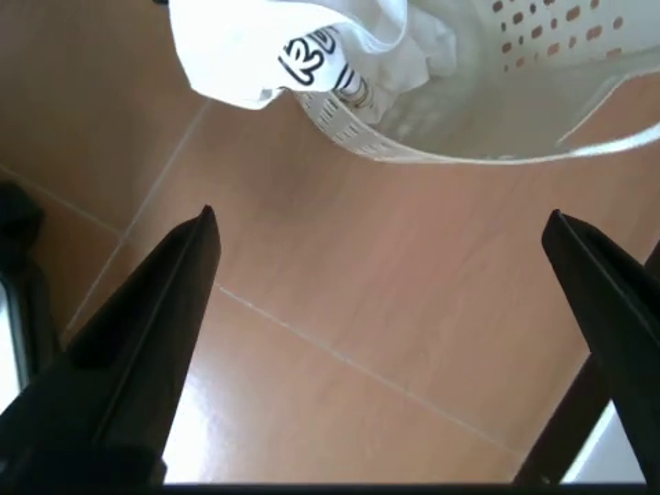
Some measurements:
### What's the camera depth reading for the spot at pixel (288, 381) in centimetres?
73.8 cm

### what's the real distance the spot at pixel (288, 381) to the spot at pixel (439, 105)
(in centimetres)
51.5 cm

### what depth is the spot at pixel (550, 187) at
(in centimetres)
77.5 cm

